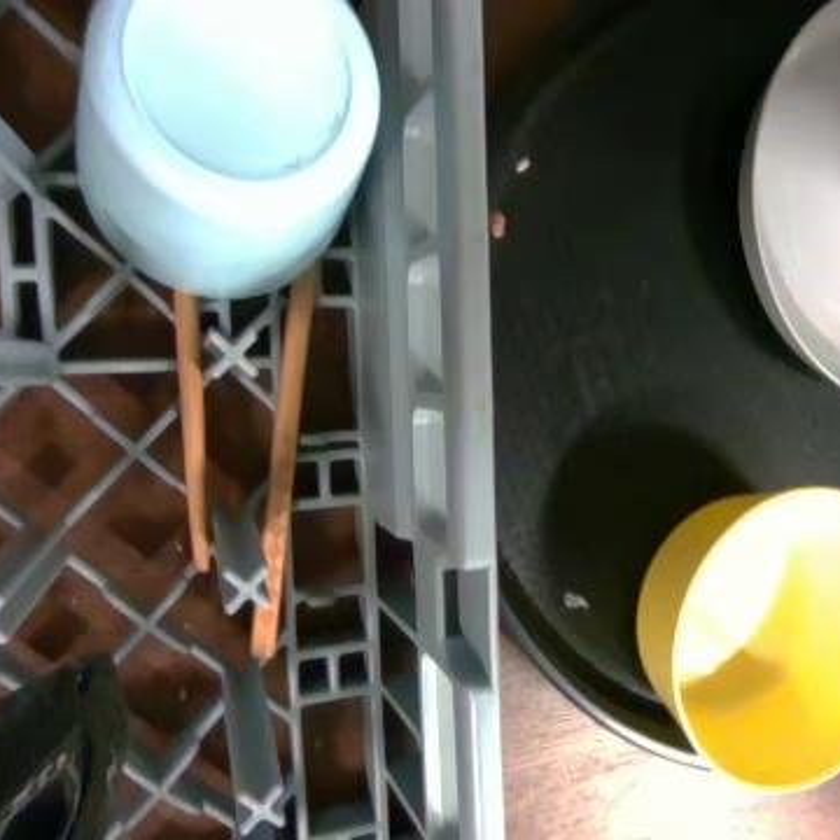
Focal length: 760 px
Judged from the camera's view, is the sentence 'the light blue cup at 229,129 is not on the gripper's right' false or true?
true
If this photo were mirrored horizontally, on which side of the gripper would the wooden chopsticks at 283,449 appear, right or left?
right
Suppose the lens is sharp at the distance of the light blue cup at 229,129. Is the wooden chopsticks at 283,449 blurry from being in front of the focus or behind the focus?
behind the focus
Should a rope on the wooden chopsticks at 283,449 be pulled leftwards to centre it in the frame?
no
If a level laser beam moves upward across the image from its bottom, which of the light blue cup at 229,129 or the wooden chopsticks at 283,449 does it cross first?
the wooden chopsticks
If the camera pans right, will the light blue cup at 229,129 drift toward the middle of the frame?
no
